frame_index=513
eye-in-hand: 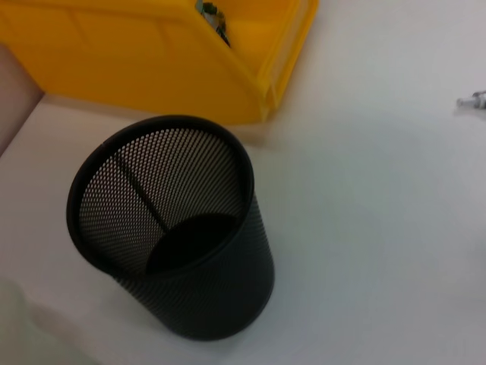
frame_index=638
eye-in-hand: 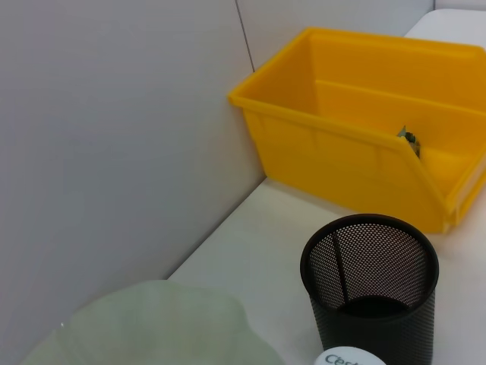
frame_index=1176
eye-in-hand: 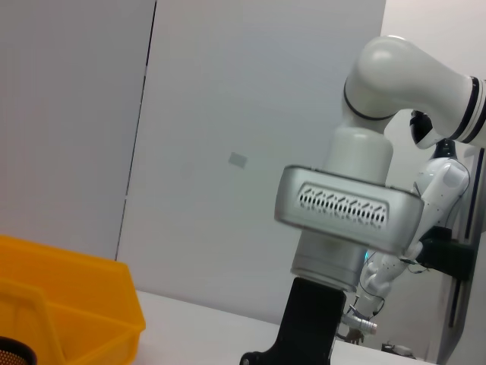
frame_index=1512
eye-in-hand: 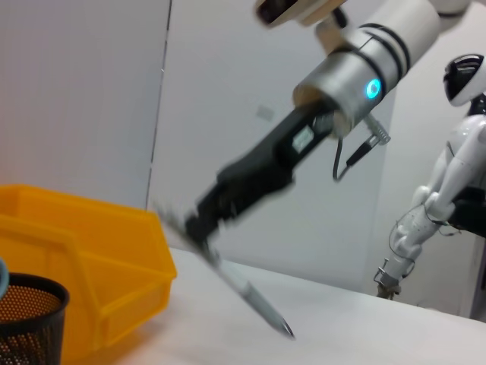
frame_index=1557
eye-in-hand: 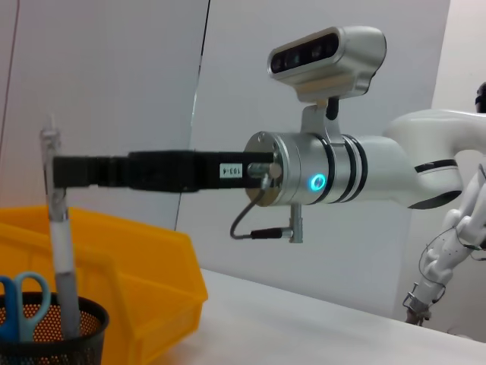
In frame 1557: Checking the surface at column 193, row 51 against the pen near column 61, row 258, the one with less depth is the pen near column 61, row 258.
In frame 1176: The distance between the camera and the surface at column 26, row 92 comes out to 82.6 cm.
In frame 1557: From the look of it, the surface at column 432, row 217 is 229.1 cm from the camera.
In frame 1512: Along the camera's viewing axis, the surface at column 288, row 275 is 76.9 cm out.
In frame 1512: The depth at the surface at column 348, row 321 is 60.5 cm.
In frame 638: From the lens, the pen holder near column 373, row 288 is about 37.0 cm away.
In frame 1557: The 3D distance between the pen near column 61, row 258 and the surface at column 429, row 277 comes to 175.2 cm.
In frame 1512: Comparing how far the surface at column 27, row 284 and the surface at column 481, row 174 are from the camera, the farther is the surface at column 481, row 174.
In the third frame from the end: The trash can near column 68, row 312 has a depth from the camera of 50.9 cm.
